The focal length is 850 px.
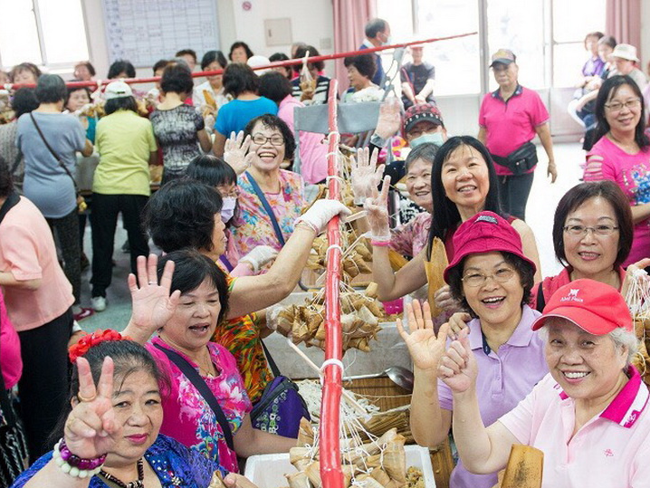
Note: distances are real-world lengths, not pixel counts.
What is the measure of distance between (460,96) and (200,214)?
8634mm

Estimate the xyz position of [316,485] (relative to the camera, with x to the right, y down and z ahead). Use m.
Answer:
(-0.02, 0.52, 1.81)

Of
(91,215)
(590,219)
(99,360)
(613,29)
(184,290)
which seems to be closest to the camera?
(99,360)

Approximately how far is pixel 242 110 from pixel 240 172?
4.67 feet

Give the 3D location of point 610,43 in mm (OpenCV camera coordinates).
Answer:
(2808, -1964, 8396)

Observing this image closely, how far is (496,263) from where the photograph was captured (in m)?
1.99

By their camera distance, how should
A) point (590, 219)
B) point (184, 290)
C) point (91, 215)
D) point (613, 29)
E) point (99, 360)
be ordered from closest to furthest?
point (99, 360) < point (184, 290) < point (590, 219) < point (91, 215) < point (613, 29)

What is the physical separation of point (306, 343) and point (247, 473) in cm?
50

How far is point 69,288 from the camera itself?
373 cm

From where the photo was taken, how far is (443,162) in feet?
8.35

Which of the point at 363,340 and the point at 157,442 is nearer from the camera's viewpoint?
the point at 157,442

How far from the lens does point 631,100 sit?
11.1 ft

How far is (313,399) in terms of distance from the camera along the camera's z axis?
229 cm

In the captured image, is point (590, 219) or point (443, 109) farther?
point (443, 109)

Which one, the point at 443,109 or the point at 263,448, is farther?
the point at 443,109

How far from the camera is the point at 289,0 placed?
986 centimetres

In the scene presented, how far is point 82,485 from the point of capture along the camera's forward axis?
134 centimetres

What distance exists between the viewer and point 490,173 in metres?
2.56

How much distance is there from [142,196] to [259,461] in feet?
13.1

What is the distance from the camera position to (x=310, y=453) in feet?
6.13

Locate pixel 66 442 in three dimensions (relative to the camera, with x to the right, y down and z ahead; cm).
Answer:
(-40, 31, 131)

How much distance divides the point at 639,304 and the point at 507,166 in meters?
3.48

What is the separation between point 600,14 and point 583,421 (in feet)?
30.7
